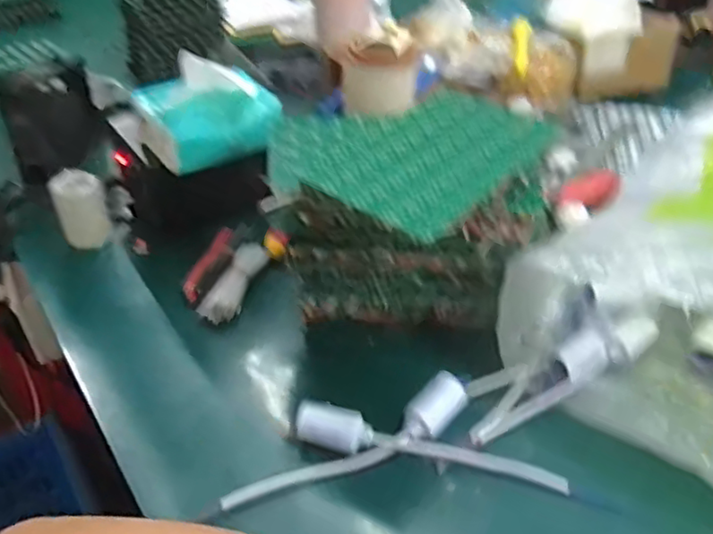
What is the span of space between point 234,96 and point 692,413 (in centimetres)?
46.8

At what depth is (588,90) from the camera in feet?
2.927

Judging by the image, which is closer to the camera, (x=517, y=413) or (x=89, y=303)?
(x=517, y=413)

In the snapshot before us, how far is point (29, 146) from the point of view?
0.714 meters

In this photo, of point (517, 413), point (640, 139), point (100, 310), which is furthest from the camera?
point (640, 139)

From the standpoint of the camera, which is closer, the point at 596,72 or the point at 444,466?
the point at 444,466

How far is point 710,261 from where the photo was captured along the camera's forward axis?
15.18 inches

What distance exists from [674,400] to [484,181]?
0.232 metres

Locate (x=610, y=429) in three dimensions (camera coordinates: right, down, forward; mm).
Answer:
(188, 120, 464)

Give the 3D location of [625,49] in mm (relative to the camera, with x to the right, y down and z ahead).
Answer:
(378, -305, 879)

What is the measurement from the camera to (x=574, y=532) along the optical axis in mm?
413

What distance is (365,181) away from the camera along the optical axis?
42.9 centimetres

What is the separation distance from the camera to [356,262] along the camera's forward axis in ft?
1.639

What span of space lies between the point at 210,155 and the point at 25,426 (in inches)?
20.46

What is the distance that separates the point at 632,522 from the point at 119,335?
1.413 feet

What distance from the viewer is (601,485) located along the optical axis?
434 mm

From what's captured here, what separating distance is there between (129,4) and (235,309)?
646 mm

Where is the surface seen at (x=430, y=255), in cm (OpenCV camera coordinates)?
(5.8, -0.9, 49.5)

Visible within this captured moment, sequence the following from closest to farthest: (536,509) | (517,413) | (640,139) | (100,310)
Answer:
(536,509), (517,413), (100,310), (640,139)

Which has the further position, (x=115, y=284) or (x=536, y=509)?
(x=115, y=284)

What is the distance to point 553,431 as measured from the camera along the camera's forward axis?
463 millimetres

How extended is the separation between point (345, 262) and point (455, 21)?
449 millimetres

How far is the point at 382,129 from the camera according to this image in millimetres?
492
